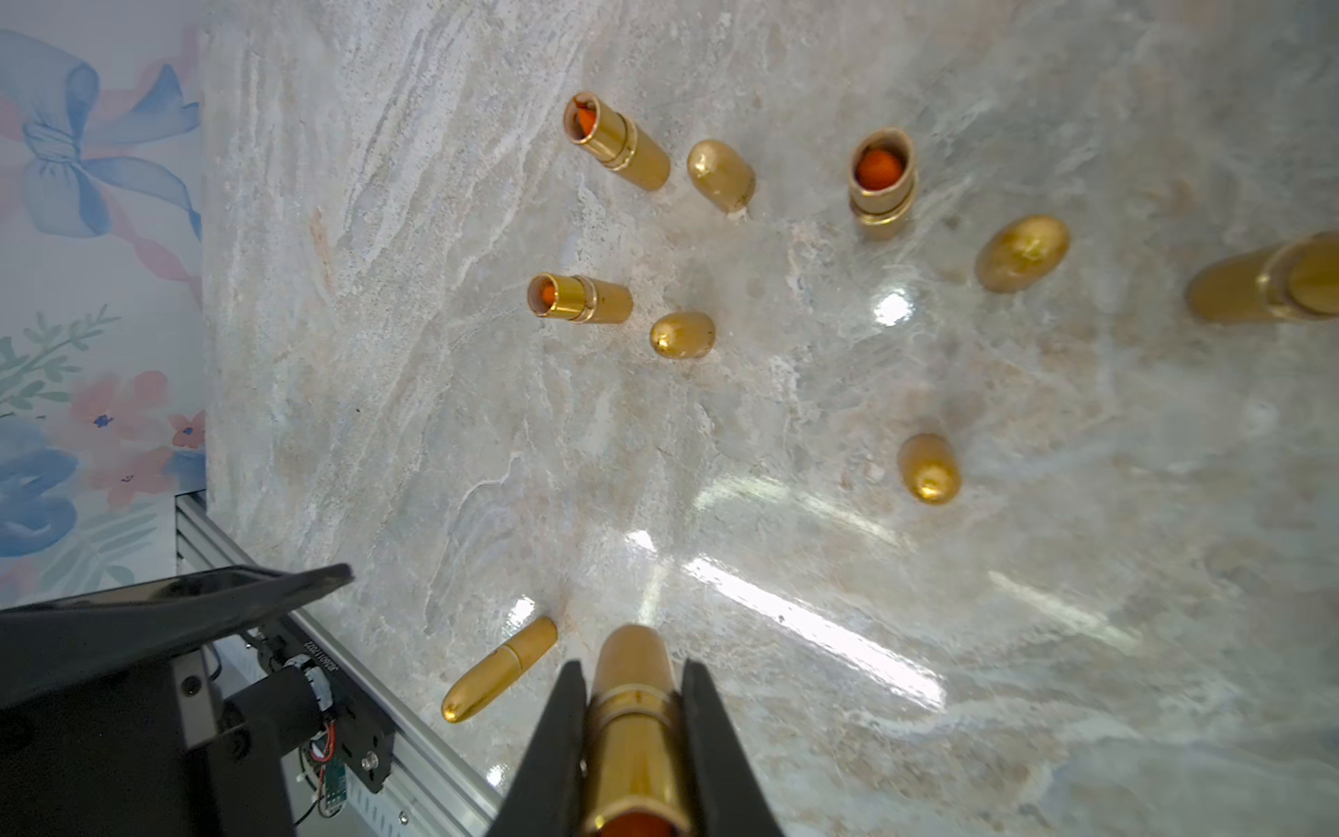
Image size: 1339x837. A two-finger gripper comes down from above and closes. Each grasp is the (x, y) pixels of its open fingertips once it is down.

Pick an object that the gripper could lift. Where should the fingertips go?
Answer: [[477, 638], [517, 709]]

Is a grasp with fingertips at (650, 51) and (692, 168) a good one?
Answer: No

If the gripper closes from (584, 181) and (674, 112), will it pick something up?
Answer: Yes

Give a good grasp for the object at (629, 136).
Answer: [[602, 198], [651, 98]]

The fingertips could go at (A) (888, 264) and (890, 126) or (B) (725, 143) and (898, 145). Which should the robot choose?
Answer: A

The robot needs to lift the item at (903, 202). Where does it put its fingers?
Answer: [[820, 214], [953, 179]]

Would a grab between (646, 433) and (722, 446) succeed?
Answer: No

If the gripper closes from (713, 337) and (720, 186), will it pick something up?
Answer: No

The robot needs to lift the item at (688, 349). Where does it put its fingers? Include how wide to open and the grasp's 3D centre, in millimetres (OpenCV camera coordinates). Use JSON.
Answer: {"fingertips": [[686, 405], [698, 264]], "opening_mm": 58, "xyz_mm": [23, -35, 210]}

